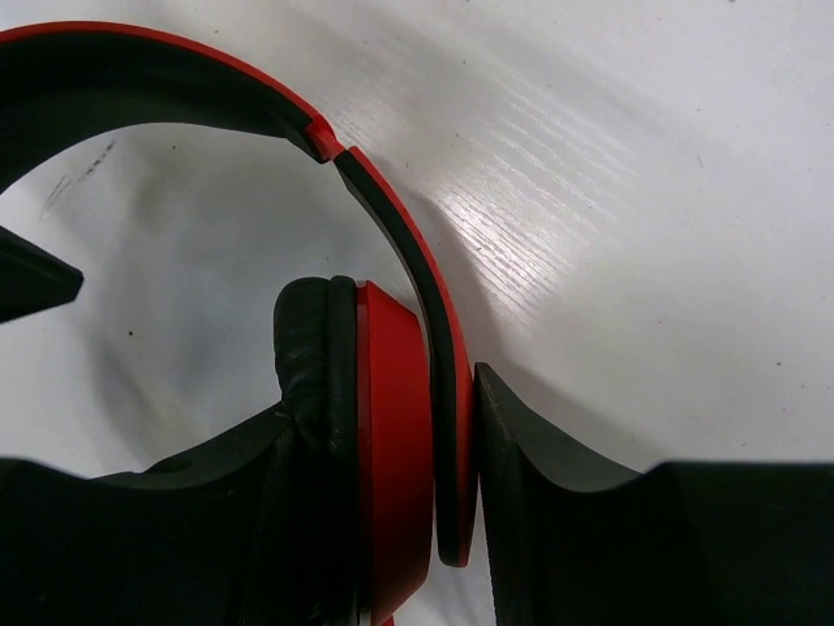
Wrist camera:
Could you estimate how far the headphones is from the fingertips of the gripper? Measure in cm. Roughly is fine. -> 5
